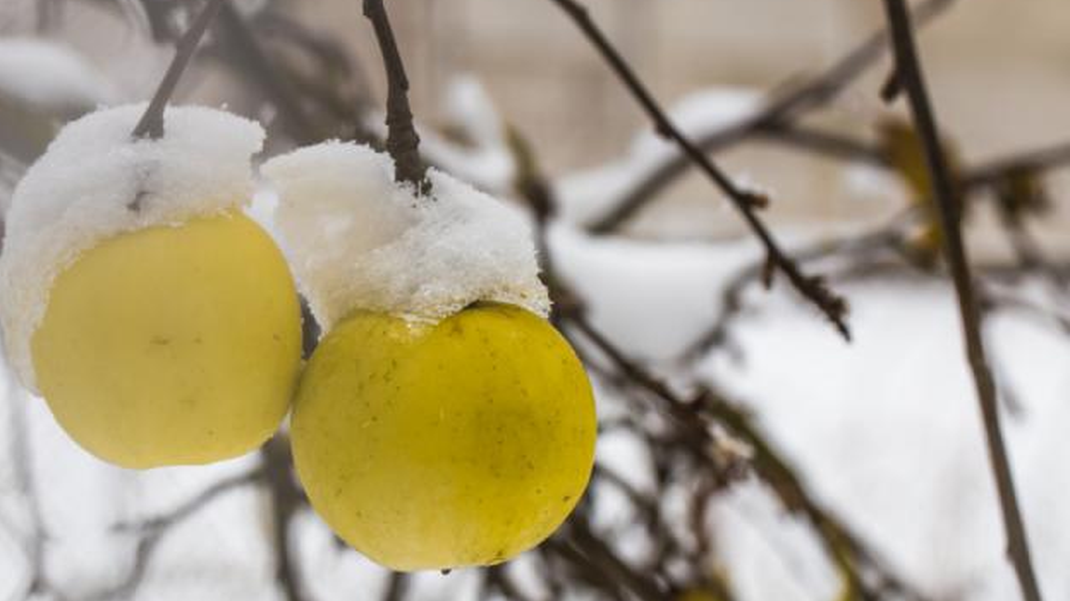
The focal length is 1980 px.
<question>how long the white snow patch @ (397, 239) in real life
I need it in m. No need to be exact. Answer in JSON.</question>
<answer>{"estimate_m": 0.06}</answer>
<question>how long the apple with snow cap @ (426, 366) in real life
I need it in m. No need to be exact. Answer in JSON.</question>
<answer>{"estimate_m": 0.09}</answer>
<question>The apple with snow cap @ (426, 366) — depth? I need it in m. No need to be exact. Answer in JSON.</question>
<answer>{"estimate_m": 0.41}</answer>
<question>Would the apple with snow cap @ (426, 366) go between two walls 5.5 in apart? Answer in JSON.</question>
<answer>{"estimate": true}</answer>
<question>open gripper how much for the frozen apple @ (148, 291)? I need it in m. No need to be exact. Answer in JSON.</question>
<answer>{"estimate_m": 0.06}</answer>
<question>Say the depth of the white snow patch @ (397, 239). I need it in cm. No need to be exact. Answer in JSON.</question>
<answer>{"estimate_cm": 44}</answer>
